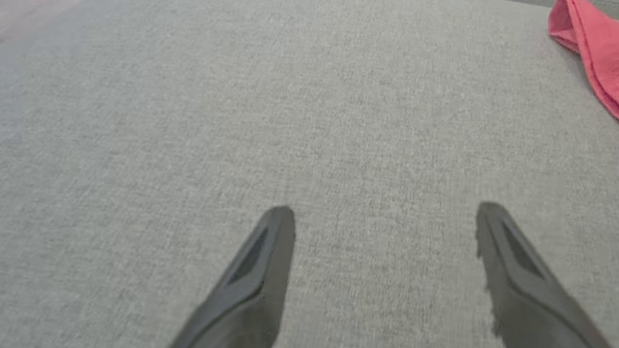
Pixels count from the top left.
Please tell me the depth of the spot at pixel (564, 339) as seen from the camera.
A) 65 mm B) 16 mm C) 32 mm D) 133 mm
A)
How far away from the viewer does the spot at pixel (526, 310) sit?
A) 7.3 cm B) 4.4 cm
A)
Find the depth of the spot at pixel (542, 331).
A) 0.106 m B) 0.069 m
B)
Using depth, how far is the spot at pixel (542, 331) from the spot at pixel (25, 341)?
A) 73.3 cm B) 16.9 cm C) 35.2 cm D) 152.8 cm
B)
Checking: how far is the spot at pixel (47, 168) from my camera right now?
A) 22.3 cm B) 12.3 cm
A)
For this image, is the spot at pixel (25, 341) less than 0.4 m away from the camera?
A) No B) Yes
B)
